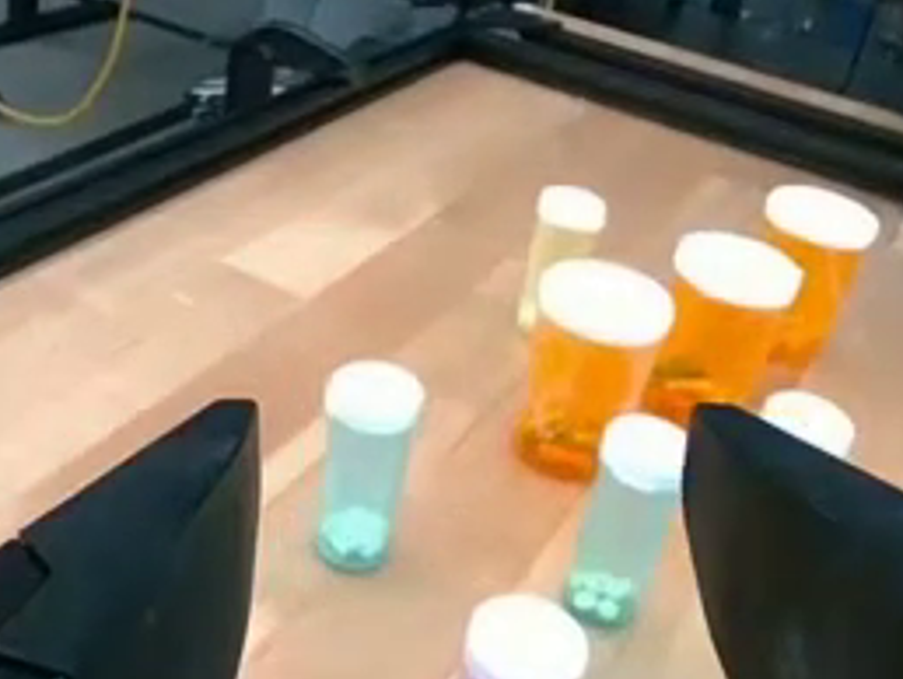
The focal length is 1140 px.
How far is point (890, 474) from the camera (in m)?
0.424
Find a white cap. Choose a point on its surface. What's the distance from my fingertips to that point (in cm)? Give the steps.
Where the fingertips would meet: at (476, 464), depth ~ 11.0 cm
White cap: at (526, 638), depth ~ 24.1 cm
Ahead = object depth - fingertip depth = 24.1 - 11.0 = 13.1 cm
Right of the fingertips ~ 2.3 cm
Down from the fingertips ~ 6.0 cm
Straight-line distance = sqrt(ahead**2 + right**2 + down**2) = sqrt(13.1**2 + 2.3**2 + 6.0**2) = 14.6 cm
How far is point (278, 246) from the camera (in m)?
0.509
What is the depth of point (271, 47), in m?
0.675
